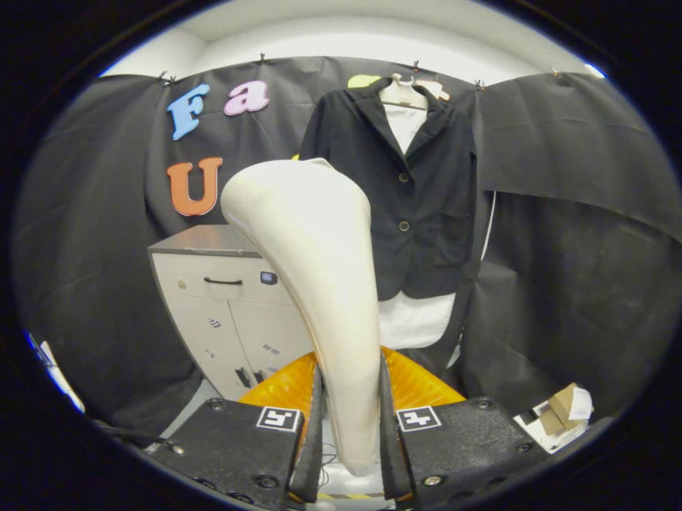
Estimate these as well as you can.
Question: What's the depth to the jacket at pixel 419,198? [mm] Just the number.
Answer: 457

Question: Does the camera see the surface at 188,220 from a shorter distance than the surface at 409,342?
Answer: no

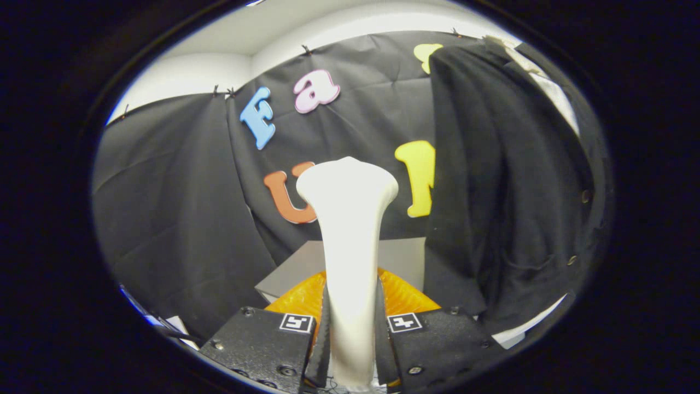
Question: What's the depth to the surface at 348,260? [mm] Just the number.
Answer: 109

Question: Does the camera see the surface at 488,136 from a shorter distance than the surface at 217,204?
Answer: yes

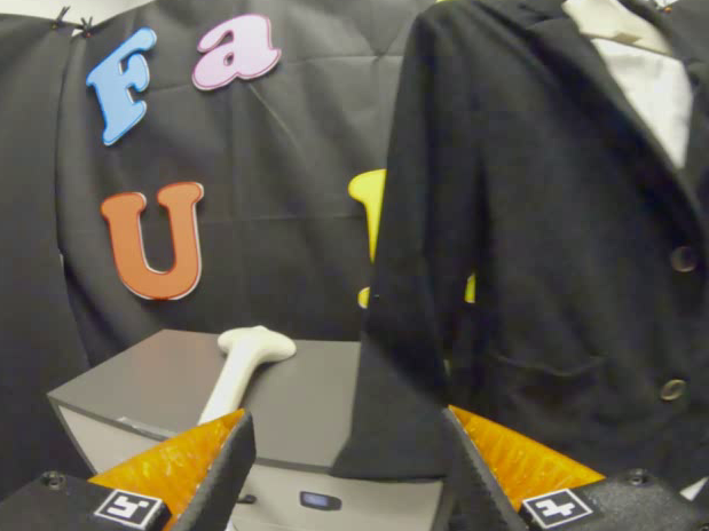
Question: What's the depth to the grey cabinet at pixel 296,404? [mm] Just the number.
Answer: 358

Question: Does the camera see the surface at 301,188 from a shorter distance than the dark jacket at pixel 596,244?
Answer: no

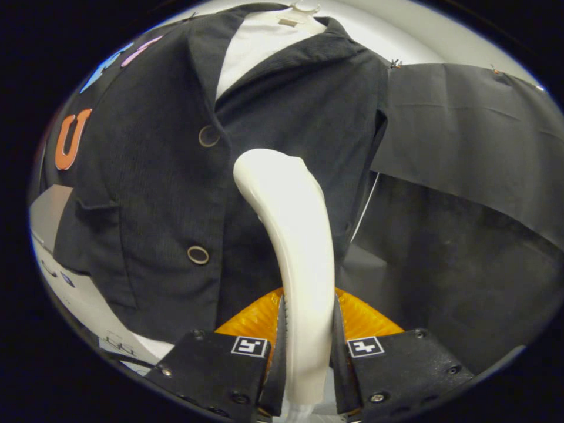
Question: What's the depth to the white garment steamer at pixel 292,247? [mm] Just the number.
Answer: 115

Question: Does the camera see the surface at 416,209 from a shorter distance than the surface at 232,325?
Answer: no

